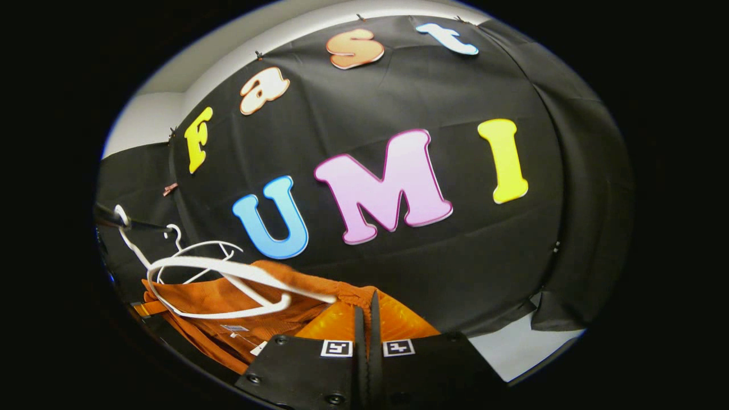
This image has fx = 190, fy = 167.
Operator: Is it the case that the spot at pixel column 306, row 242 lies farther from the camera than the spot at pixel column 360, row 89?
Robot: Yes.
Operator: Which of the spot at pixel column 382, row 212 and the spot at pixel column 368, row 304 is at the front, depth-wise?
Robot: The spot at pixel column 368, row 304.
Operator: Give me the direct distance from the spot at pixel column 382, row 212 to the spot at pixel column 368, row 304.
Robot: 0.432 m.
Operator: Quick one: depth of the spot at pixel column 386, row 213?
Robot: 0.535 m.
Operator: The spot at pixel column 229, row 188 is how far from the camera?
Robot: 0.575 m.
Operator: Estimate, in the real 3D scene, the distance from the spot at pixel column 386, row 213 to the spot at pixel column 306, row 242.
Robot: 0.296 m.
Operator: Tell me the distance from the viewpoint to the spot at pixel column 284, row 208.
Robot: 0.567 m.
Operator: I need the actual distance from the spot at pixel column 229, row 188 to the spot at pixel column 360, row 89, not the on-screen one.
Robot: 0.634 m.
